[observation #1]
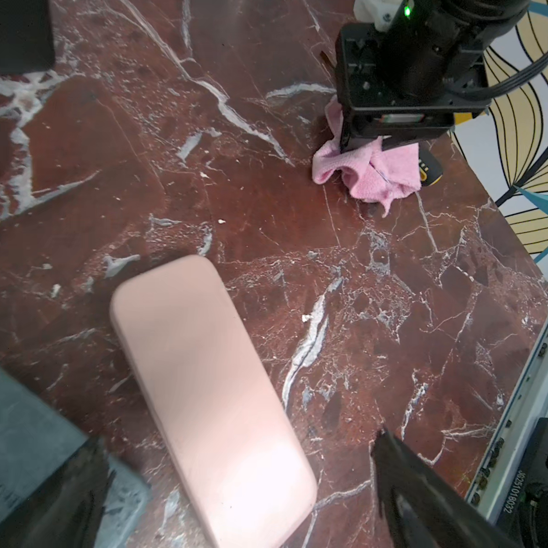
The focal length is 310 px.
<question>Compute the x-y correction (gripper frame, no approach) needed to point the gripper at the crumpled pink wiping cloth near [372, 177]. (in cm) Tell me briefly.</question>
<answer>It needs 12.6 cm to the right and 3.0 cm up.</answer>
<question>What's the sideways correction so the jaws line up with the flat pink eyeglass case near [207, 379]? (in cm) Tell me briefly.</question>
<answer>Best guess: 2.0 cm to the left.</answer>
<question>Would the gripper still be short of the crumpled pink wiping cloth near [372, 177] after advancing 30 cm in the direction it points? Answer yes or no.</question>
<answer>No.</answer>
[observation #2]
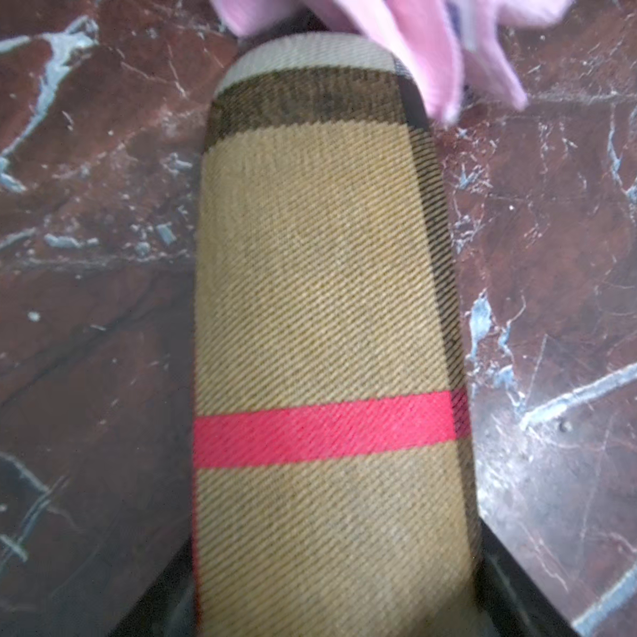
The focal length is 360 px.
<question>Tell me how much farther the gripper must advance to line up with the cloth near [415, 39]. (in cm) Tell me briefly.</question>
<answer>6.9 cm along the approach axis.</answer>
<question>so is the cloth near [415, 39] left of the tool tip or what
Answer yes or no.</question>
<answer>No.</answer>
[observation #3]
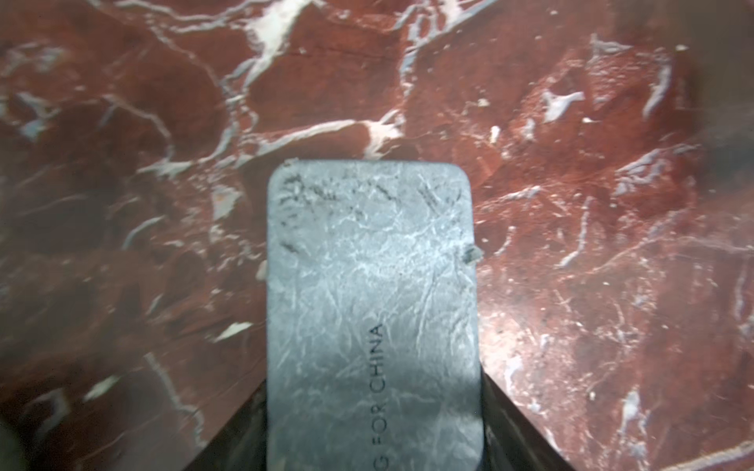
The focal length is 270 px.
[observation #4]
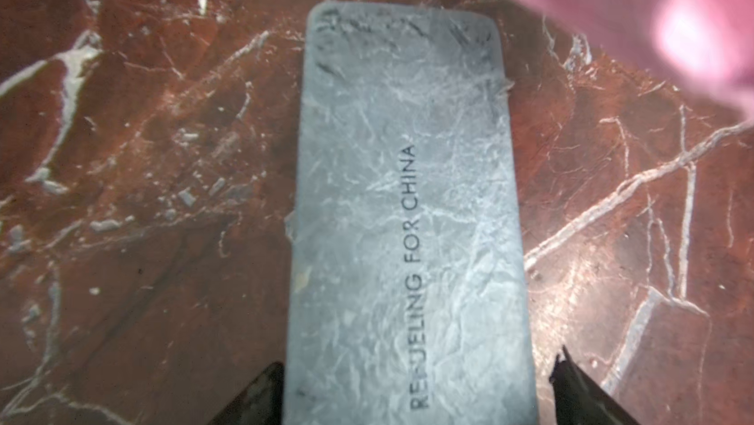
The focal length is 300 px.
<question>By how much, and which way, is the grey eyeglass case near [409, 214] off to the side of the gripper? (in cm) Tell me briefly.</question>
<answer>Close to 0.3 cm to the left.</answer>
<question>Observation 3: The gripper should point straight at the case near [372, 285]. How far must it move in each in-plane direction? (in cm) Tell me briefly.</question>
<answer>About 0.1 cm to the left and 4.1 cm up.</answer>
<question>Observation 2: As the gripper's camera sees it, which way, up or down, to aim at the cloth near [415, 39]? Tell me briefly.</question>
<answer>Up, toward the cloth near [415, 39].</answer>
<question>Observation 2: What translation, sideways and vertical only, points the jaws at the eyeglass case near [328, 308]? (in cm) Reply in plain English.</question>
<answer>0.2 cm to the left and 5.7 cm up to line up with the eyeglass case near [328, 308].</answer>
